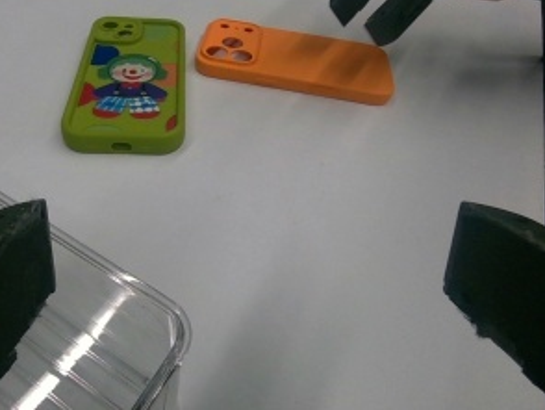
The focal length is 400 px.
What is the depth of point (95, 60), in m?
0.292
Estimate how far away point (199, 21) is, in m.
0.367
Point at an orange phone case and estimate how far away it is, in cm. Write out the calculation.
Location: (332, 67)
Edges: (201, 44), (391, 77)
Span in the image = √((391 − 201)² + (77 − 44)²) = 193 px
Physical span ≈ 15.1 cm
Depth = focal length × physical span / span in the image = 400 × 15.1 / 193 = 31.3 cm
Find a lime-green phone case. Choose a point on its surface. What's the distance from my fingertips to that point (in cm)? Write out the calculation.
Where the fingertips would meet: at (247, 214), depth ≈ 11.4 cm
Lime-green phone case: at (125, 115), depth ≈ 25.3 cm
Forward = object depth − fingertip depth = 25.3 − 11.4 = 13.9 cm
Right of the fingertips ≈ -6.5 cm
Down from the fingertips ≈ -5.3 cm
Total distance = √(forward² + right² + down²) = √(13.9² + (-6.5)² + (-5.3)²) = 16.2 cm
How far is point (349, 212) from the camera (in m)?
0.232
